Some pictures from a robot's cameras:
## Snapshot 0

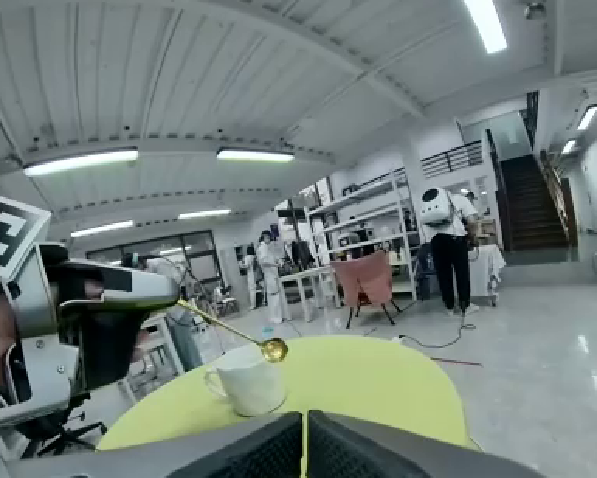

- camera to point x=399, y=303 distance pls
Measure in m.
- About 3.42 m.
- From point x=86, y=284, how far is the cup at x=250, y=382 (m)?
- About 0.24 m.
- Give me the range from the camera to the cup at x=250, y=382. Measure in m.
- About 0.28 m.
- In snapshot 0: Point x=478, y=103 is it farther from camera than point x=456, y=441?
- Yes.
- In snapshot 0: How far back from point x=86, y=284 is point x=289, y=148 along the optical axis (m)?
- About 4.15 m.
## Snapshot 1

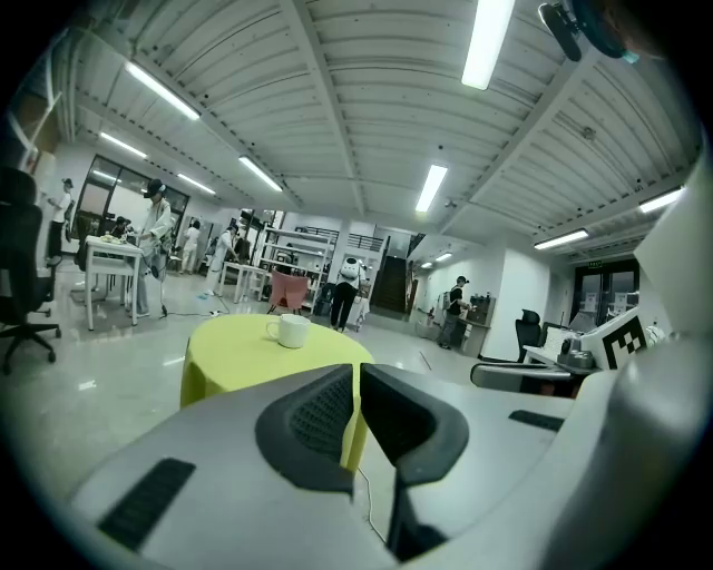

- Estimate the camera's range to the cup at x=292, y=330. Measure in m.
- About 0.51 m.
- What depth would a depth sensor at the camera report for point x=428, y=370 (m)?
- About 2.31 m.
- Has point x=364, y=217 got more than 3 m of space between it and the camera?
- Yes.
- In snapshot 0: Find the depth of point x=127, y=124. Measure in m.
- About 2.51 m.
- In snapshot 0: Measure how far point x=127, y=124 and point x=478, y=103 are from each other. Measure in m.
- About 4.80 m.
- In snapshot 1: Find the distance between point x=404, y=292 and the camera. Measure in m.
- About 4.83 m.
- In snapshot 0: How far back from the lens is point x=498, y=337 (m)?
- About 1.54 m.
